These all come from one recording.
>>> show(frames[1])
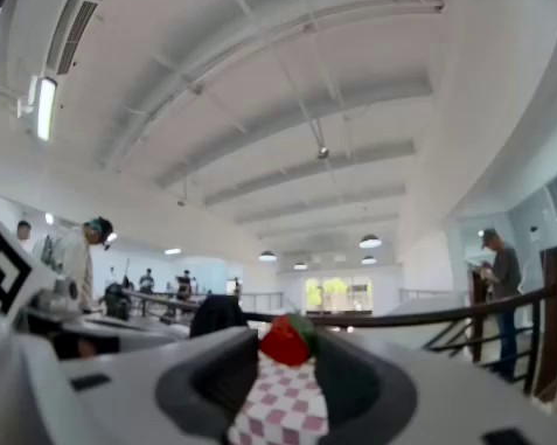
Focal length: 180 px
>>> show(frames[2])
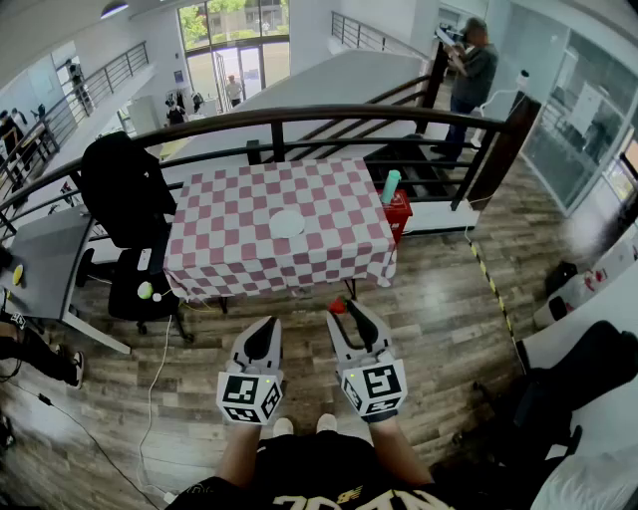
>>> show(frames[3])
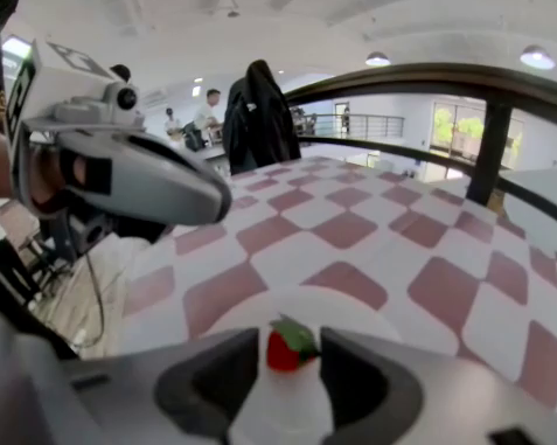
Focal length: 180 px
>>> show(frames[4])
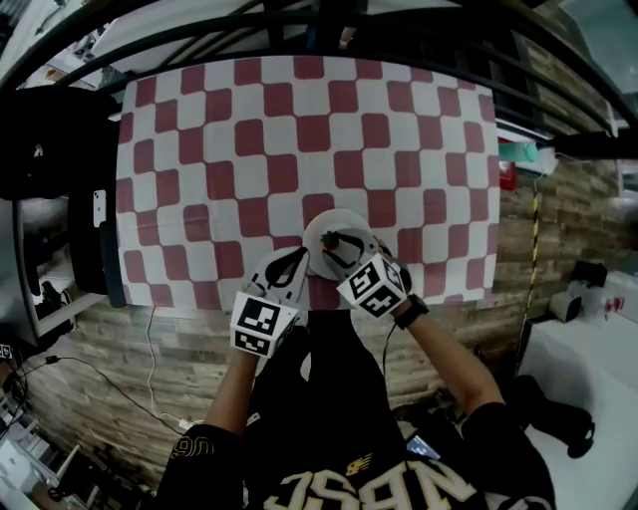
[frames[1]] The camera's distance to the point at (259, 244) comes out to 21 feet.
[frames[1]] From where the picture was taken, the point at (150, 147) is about 10 feet away.
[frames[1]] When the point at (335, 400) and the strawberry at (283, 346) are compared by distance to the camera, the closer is the point at (335, 400).
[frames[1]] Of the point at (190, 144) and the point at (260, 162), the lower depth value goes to the point at (190, 144).
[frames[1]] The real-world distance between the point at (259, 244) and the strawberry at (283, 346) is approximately 21 feet.
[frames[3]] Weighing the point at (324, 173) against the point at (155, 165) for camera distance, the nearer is the point at (155, 165).
